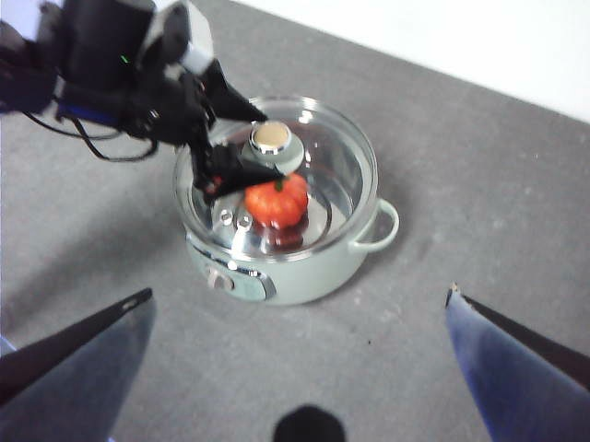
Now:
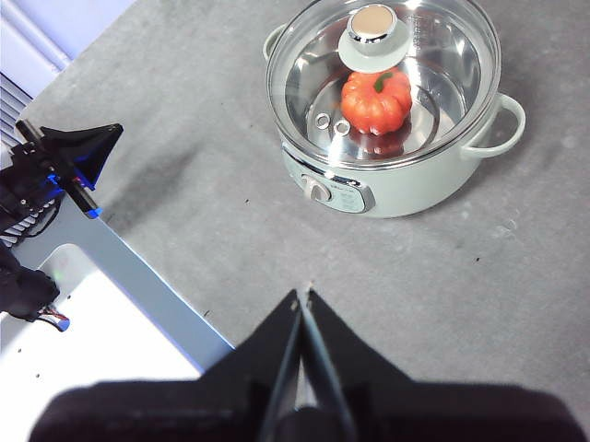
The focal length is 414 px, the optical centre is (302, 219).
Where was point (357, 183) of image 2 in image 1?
[258, 273]
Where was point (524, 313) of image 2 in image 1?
[411, 393]
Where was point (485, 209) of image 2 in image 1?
[373, 295]
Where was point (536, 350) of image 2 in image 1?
[423, 428]
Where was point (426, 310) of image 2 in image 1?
[325, 396]
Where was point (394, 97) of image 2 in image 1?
[292, 196]
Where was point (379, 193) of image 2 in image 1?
[279, 283]
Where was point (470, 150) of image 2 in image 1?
[356, 246]
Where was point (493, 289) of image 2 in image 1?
[384, 371]
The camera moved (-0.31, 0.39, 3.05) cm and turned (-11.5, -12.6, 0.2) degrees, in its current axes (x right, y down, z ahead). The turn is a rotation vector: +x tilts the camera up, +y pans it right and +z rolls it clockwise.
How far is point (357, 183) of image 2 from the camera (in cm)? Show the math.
Match in image 1: (258, 273)
Lens distortion: small
Corrected for the turn = (258, 273) rotated by (11.5, 12.6, -0.2) degrees = (350, 189)
Parallax in x = 350 - 357 = -7 px, too small to triangulate
Estimated depth ≈ 41.7 cm
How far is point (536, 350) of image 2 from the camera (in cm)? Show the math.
Match in image 1: (423, 428)
Lens distortion: small
Corrected for the turn = (423, 428) rotated by (11.5, 12.6, -0.2) degrees = (517, 345)
Parallax in x = 517 - 536 = -19 px
Pixels from centre = 517 - 302 = 215 px
Depth = (focal length * move right - pixels from centre * move ahead) / parallax = (414 * (-0.31) - 215 * 3.05) / (-19) = (-128.34 - 655.75) / (-19) = -784.09 / (-19) = 41.3 cm
